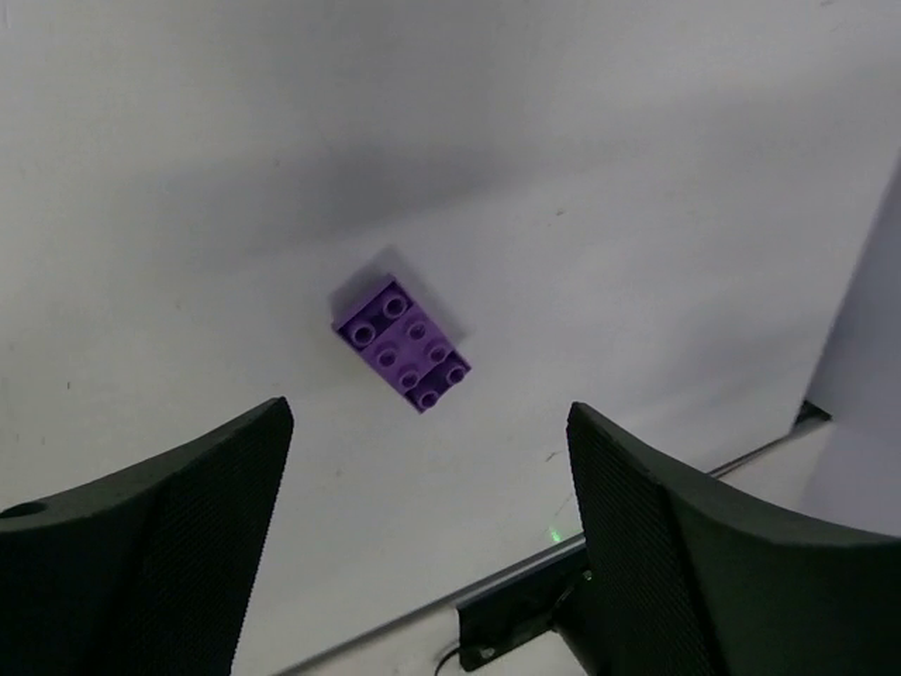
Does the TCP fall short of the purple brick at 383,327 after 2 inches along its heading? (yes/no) Yes.
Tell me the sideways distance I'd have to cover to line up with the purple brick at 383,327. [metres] 0.020 metres to the left.
